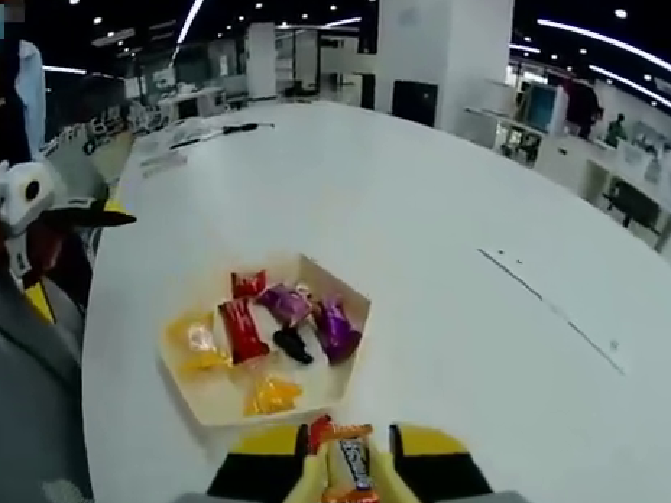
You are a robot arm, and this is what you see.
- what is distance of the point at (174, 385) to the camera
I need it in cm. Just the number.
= 24.9
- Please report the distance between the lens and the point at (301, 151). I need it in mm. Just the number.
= 830
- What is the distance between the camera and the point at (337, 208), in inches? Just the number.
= 21.0
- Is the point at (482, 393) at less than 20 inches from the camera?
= Yes.
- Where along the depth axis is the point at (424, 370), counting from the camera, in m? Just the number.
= 0.267
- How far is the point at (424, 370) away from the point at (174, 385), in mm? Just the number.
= 249
